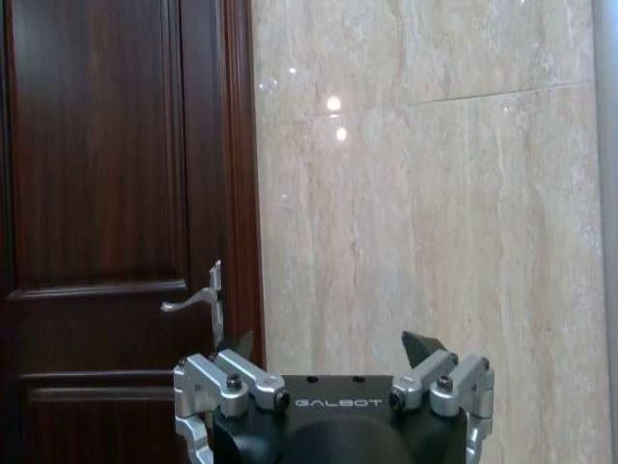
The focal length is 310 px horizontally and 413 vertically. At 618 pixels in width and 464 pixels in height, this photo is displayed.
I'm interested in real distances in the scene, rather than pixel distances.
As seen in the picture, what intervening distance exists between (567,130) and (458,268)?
8.45 inches

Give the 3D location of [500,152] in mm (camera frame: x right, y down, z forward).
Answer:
(286, -95, 472)

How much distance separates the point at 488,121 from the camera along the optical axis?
475 mm

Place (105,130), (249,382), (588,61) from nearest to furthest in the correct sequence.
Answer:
(249,382) < (588,61) < (105,130)

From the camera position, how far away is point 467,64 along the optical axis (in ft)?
1.573

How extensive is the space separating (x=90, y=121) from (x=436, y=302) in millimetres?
754

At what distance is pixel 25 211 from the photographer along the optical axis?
70.9 cm

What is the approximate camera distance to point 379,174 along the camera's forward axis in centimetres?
49.8

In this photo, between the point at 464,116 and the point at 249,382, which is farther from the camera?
the point at 464,116

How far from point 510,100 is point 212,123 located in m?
0.527

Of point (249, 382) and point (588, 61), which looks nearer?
point (249, 382)

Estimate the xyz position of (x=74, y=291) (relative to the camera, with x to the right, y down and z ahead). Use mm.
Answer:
(-517, 91, 686)

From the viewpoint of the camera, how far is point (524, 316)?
1.534 feet

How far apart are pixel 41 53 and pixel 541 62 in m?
0.981

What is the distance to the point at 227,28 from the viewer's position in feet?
1.707

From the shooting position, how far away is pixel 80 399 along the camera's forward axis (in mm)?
685

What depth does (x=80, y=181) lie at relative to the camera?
2.259ft

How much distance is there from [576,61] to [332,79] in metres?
0.356

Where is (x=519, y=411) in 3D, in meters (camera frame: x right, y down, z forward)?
(0.312, 0.197, 0.469)

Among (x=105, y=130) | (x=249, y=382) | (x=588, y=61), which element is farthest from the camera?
(x=105, y=130)

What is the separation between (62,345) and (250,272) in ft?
1.674

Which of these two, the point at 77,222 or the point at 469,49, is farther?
the point at 77,222

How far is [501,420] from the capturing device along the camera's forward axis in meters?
0.472
